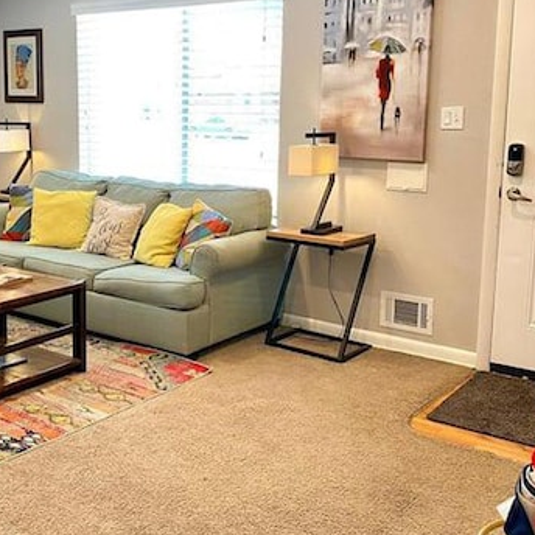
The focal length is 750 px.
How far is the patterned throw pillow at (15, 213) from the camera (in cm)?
504.7
